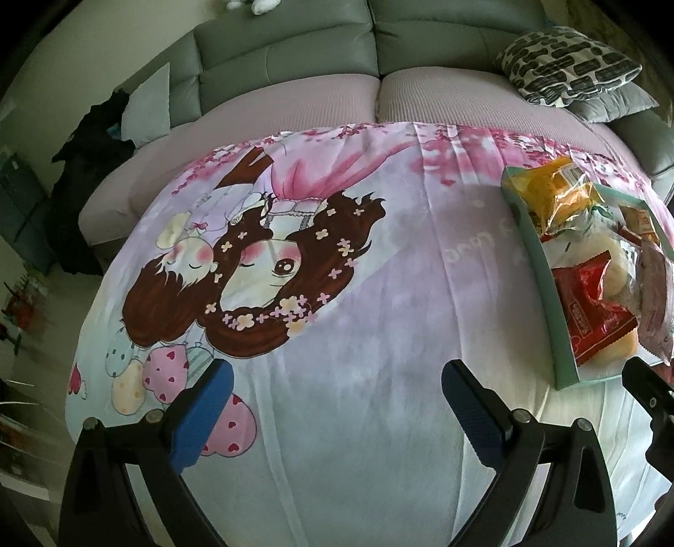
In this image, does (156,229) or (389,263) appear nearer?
(389,263)

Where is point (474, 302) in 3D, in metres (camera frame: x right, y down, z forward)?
(0.104, 0.010, 0.175)

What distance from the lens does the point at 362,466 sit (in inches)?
5.28

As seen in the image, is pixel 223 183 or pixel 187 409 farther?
pixel 223 183

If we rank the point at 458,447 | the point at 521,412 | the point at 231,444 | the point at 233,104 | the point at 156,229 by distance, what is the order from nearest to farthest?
the point at 521,412
the point at 458,447
the point at 231,444
the point at 156,229
the point at 233,104

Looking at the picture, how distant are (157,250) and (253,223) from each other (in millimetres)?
148

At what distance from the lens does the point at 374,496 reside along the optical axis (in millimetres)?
121

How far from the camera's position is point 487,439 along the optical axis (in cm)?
6.5

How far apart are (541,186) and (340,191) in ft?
0.670

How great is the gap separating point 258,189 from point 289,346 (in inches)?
8.07

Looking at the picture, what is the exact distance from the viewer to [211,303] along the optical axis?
22.4cm

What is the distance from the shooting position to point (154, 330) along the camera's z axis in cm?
21.7

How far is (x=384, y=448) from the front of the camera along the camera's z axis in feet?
0.453

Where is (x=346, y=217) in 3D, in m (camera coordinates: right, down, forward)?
(0.010, -0.070, 0.246)

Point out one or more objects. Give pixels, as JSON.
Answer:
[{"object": "grey sofa", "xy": [295, 55]}]

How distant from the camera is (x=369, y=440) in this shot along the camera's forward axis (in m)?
0.143

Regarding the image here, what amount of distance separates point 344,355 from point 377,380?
0.095 feet

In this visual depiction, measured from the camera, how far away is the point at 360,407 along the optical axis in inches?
6.15
